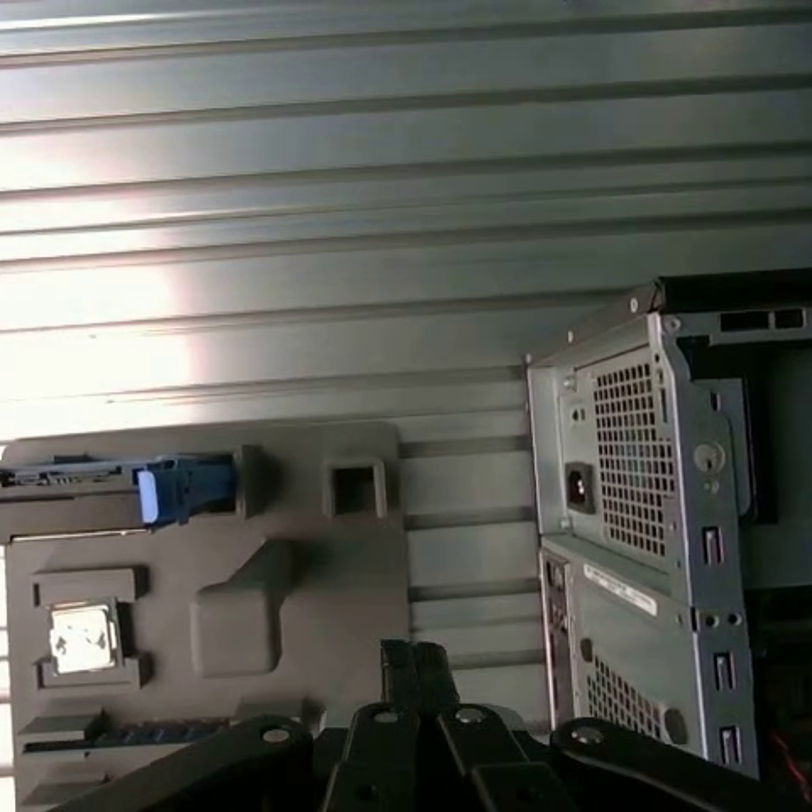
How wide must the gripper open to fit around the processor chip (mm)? 35mm
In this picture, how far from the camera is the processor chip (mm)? 351mm
